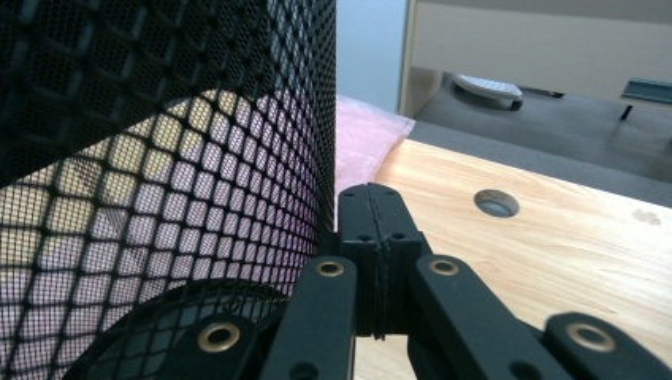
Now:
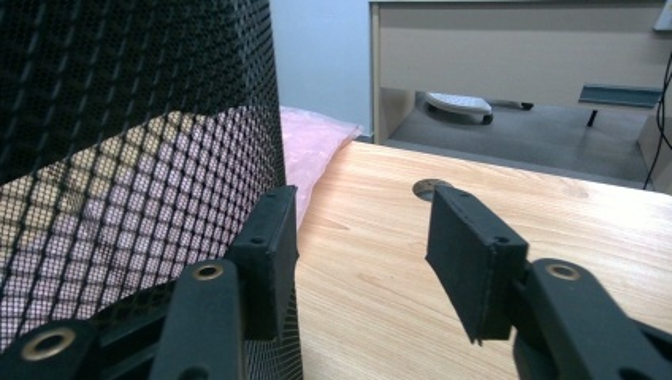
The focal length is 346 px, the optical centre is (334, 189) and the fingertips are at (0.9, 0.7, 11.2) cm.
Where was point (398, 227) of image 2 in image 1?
[464, 242]
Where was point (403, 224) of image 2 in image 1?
[468, 239]
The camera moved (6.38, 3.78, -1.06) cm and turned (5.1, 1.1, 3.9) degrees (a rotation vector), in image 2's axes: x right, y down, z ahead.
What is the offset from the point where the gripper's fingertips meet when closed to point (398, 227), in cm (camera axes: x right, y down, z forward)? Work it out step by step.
Same point in image 1: (464, 242)
Lens distortion: small
Without the rotation = (464, 242) rotated by (-5.1, -1.1, -3.9) degrees = (463, 265)
Parallax in x = 463 − 398 = 65 px
Pixels from centre = 463 − 334 = 129 px
Depth = (focal length × move right − pixels from centre × move ahead) / parallax = (346 × 6.38 − 129 × (-1.06)) / 65 = (2207.48 − (-136.74)) / 65 = 2344.22 / 65 = 36.1 cm
Right of the camera = (x − centre x) × depth / focal length = (398 − 334) × 36.1 / 346 = 6.7 cm
Down from the camera = (y − centre y) × depth / focal length = (227 − 189) × 36.1 / 346 = 4.0 cm
Offset = (right, down, depth) − fingertips = (6.7, 4.0, 36.1) − (0.9, 0.7, 11.2) = (5.8, 3.3, 24.9) cm
If I closed now, would that point be between the fingertips? no
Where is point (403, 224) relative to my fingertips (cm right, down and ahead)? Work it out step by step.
Same point in image 1: (468, 239)
Lens distortion: small
Without the rotation = (468, 239) rotated by (-5.1, -1.1, -3.9) degrees = (467, 261)
Parallax in x = 467 − 403 = 64 px
Pixels from centre = 467 − 334 = 133 px
Depth = (focal length × move right − pixels from centre × move ahead) / parallax = (346 × 6.38 − 133 × (-1.06)) / 64 = (2207.48 − (-140.98)) / 64 = 2348.46 / 64 = 36.7 cm
Right of the camera = (x − centre x) × depth / focal length = (403 − 334) × 36.7 / 346 = 7.3 cm
Down from the camera = (y − centre y) × depth / focal length = (224 − 189) × 36.7 / 346 = 3.7 cm
Offset = (right, down, depth) − fingertips = (7.3, 3.7, 36.7) − (0.9, 0.7, 11.2) = (6.4, 3.0, 25.5) cm
If I closed now, would that point be between the fingertips? no
